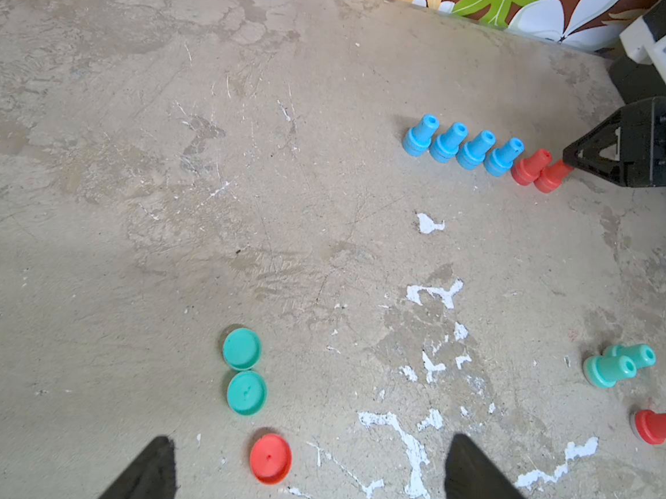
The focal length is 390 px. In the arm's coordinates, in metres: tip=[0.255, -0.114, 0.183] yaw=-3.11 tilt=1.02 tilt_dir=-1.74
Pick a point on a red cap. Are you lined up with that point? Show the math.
Red cap: at (270, 457)
Going straight down, the gripper lands at: (229, 469)
Gap right in the picture ≈ 0.025 m
Gap up in the picture ≈ 0.006 m
Picture right, in the arm's axes = (cos(yaw), sin(yaw)) = (cos(-3.11), sin(-3.11)) = (-1.000, -0.032)
Picture up, in the arm's axes = (-sin(yaw), cos(yaw)) = (0.032, -1.000)
Move = gap right × picture right + gap up × picture up = 0.025 × (-1.000, -0.032) + 0.006 × (0.032, -1.000) = (-0.025, -0.007) m
Target = tip + move = (0.255, -0.114) + (-0.025, -0.007) = (0.230, -0.121) m
Distance to move = √((-0.025)² + (-0.007)²) = 0.026 m
Lined up (within 0.02 m)? 0.026 ≥ 0.02, so no
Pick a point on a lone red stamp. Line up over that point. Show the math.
Lone red stamp: at (660, 426)
Going straight down, the gripper lands at: (229, 469)
Gap right in the picture ≈ 0.352 m
Gap up in the picture ≈ 0.030 m
Picture right, in the arm's axes = (cos(yaw), sin(yaw)) = (cos(-3.11), sin(-3.11)) = (-1.000, -0.032)
Picture up, in the arm's axes = (-sin(yaw), cos(yaw)) = (0.032, -1.000)
Move = gap right × picture right + gap up × picture up = 0.352 × (-1.000, -0.032) + 0.030 × (0.032, -1.000) = (-0.351, -0.041) m
Target = tip + move = (0.255, -0.114) + (-0.351, -0.041) = (-0.096, -0.155) m
Distance to move = √((-0.351)² + (-0.041)²) = 0.353 m
Lined up already (within 0.02 m)? 0.353 ≥ 0.02, so no
